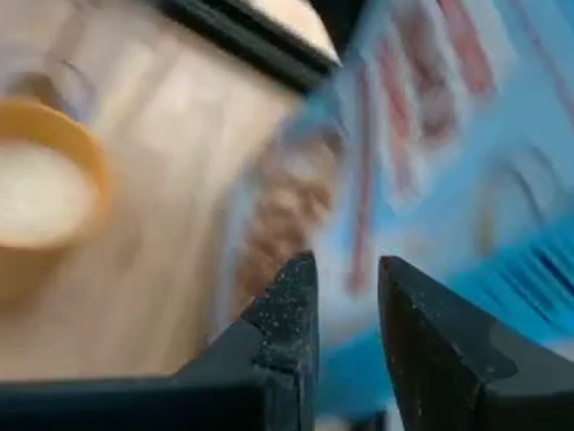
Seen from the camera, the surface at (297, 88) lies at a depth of 56.3 cm.
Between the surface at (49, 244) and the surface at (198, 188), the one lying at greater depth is the surface at (198, 188).
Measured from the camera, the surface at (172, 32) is 49.9 cm away.
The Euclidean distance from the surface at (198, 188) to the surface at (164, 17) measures 20.7 cm.
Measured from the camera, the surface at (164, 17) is 50.4 cm away.
